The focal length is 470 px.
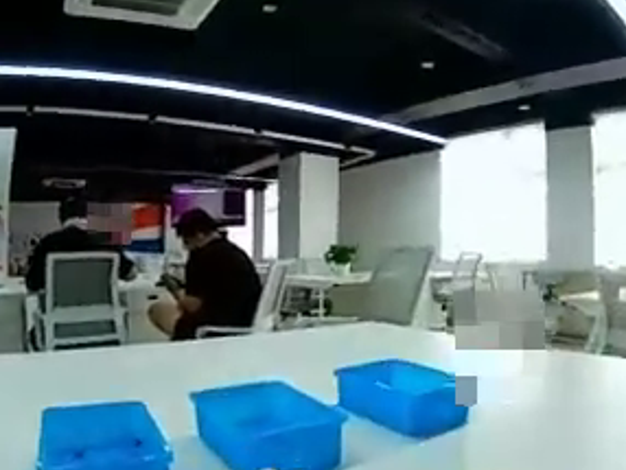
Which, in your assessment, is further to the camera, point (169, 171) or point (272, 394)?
point (169, 171)

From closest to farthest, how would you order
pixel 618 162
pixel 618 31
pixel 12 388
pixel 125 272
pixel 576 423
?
pixel 576 423 → pixel 12 388 → pixel 125 272 → pixel 618 31 → pixel 618 162

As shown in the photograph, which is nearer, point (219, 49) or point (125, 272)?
point (125, 272)

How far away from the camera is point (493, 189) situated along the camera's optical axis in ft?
16.74

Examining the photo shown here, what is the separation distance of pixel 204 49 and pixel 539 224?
383.5 cm

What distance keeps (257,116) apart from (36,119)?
8.592 feet

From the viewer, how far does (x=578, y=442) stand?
0.43 metres

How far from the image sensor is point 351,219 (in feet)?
20.43

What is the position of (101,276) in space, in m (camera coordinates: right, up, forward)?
(-1.209, -0.211, 2.432)

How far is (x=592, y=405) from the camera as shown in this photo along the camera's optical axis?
1.789 feet

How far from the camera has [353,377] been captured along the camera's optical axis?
0.60 meters

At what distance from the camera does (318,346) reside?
3.489 feet

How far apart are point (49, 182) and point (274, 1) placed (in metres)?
3.58

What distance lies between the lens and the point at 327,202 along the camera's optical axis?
5.88 meters

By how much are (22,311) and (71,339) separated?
65.8 centimetres

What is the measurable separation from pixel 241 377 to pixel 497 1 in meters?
3.09

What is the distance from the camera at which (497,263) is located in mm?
4876

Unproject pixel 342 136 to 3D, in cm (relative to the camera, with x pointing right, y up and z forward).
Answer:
(34.5, 121.1, 559.9)

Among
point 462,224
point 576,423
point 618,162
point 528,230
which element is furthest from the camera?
point 462,224

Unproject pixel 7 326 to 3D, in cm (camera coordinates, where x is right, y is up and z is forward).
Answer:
(-203.9, -53.7, 252.1)

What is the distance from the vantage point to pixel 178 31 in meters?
3.21

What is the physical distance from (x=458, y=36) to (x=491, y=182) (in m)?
2.24

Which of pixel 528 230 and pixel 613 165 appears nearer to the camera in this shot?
pixel 613 165
